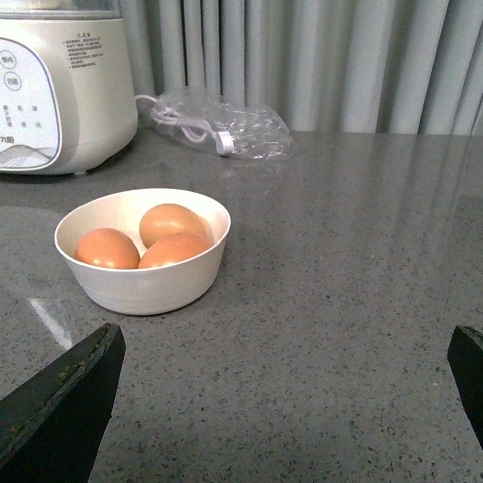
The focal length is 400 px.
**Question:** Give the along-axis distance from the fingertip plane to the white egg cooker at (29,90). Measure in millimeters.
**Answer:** The white egg cooker at (29,90) is 336 millimeters ahead.

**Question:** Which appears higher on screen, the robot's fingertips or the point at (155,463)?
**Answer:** In the frame, the robot's fingertips appear higher than the point at (155,463).

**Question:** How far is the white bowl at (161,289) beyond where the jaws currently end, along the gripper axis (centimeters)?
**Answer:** 12.1 centimeters from the fingertips.

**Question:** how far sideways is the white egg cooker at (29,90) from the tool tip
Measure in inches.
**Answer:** My estimate is 8.7 inches left.

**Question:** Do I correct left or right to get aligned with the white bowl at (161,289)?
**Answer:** Left, no doubt.

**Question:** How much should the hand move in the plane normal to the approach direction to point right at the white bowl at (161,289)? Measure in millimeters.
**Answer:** To line the gripper up with the white bowl at (161,289) in its own frame, it should move 60 millimeters left and 74 millimeters down.

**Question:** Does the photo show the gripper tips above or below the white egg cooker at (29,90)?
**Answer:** In the photo, the gripper tips are below the white egg cooker at (29,90).

